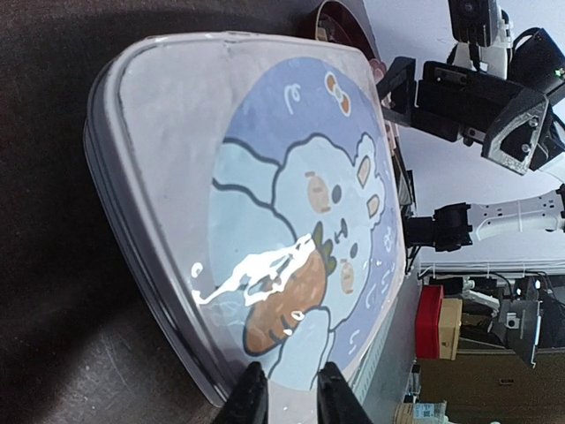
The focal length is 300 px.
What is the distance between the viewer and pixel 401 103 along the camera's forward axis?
243 mm

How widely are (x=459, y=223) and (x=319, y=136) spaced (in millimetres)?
498

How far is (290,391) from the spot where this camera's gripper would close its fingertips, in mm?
23

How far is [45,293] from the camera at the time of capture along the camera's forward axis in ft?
0.272

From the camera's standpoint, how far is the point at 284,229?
103 millimetres

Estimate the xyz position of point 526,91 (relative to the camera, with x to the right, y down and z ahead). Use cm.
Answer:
(17.0, -9.3, 15.3)

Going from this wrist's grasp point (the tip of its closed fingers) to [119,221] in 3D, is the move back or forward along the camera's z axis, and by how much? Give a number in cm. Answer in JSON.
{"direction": "back", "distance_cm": 2.2}

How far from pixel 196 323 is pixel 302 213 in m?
0.056

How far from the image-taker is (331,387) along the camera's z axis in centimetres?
7.4

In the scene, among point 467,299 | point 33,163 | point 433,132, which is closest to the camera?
point 33,163

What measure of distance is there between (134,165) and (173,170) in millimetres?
11

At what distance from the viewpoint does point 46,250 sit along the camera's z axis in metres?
0.085

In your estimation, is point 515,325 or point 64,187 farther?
point 515,325

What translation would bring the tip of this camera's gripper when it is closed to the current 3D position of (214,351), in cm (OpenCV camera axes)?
(-2.4, -1.4, -1.1)

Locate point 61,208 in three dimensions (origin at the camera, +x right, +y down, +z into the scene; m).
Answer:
(-0.088, -0.005, 0.091)

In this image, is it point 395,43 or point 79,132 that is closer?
point 79,132

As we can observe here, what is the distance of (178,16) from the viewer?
0.452 feet

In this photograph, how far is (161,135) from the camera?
69 mm

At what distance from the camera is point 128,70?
0.197 ft

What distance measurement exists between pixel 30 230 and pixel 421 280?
0.962 m

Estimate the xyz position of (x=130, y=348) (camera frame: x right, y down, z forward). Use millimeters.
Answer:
(-72, 57, 112)

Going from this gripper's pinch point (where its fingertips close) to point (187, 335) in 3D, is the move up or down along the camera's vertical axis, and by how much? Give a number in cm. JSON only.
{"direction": "up", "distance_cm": 1.9}

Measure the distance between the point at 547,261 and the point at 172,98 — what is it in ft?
3.229

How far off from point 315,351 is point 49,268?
114 mm

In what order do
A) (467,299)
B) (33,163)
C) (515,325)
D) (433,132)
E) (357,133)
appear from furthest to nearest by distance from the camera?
1. (467,299)
2. (515,325)
3. (433,132)
4. (357,133)
5. (33,163)

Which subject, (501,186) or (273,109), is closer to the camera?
(273,109)

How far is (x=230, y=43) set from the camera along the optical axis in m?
0.085
